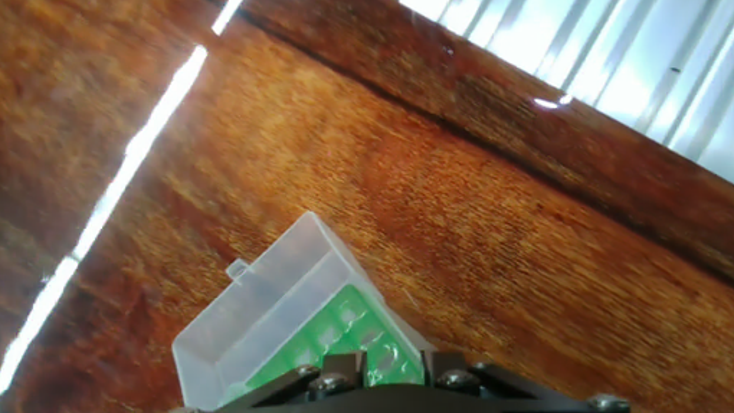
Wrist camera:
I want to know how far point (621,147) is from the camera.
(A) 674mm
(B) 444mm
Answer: (B) 444mm
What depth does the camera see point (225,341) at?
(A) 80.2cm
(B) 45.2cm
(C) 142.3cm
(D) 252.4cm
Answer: (B) 45.2cm
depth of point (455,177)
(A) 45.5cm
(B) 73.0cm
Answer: (A) 45.5cm
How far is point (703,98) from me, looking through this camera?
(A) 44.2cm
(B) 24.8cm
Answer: (A) 44.2cm
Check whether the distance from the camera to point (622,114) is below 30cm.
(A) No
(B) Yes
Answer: (A) No
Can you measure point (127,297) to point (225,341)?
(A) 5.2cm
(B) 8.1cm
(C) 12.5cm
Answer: (B) 8.1cm
